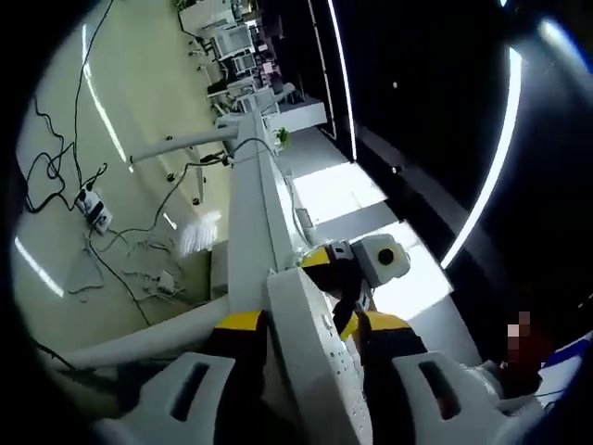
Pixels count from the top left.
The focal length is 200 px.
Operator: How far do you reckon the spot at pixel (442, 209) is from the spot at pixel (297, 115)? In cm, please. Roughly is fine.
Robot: About 448 centimetres.
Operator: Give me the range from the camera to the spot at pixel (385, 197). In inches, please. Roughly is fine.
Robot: About 148 inches.
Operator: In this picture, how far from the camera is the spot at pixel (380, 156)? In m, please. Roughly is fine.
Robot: About 3.72 metres.
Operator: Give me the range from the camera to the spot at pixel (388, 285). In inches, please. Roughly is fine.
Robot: About 98 inches.
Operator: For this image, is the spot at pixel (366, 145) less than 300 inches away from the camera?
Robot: Yep.
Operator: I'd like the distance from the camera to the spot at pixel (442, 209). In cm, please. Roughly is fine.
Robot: About 242 centimetres.
